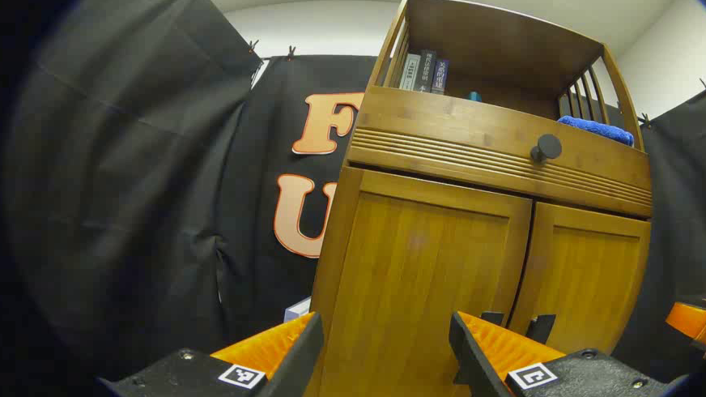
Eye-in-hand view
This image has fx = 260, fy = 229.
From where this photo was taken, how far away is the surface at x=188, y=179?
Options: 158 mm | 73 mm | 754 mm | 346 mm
754 mm
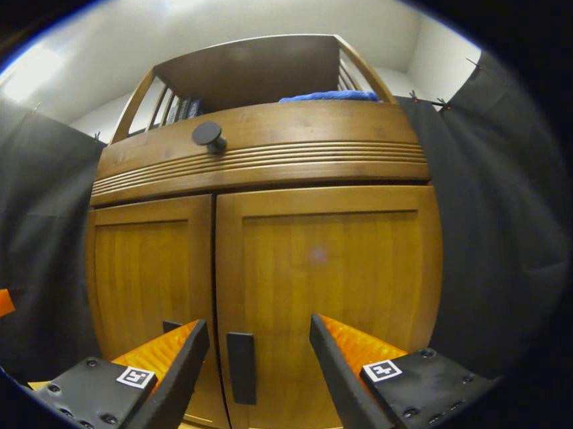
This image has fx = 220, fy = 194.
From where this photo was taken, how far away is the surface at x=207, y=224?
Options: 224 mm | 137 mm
224 mm
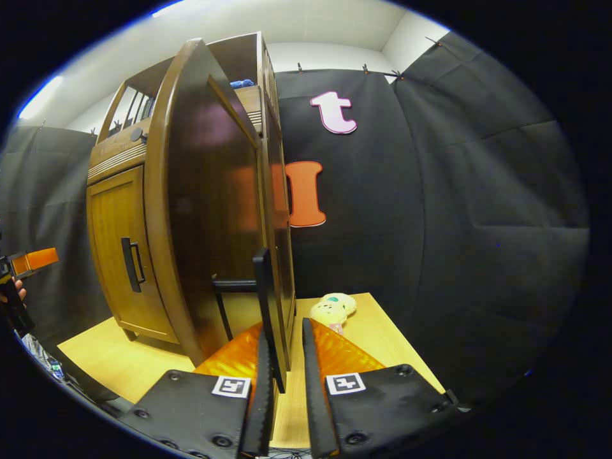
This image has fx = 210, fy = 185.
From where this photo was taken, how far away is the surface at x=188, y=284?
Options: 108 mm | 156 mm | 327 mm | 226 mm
108 mm
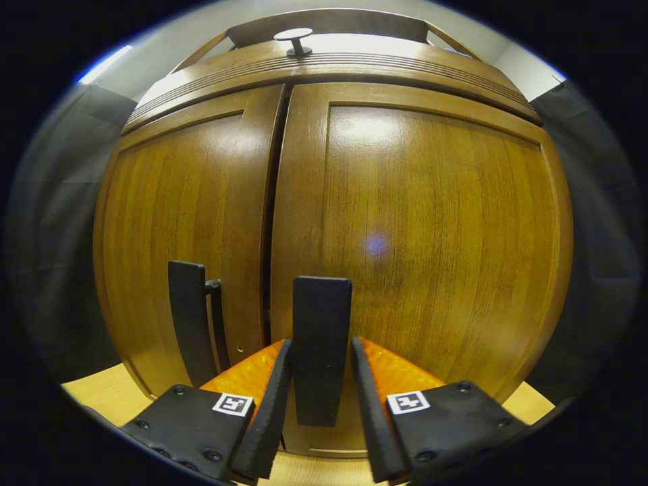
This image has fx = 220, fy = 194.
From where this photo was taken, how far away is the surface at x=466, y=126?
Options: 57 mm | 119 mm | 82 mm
119 mm
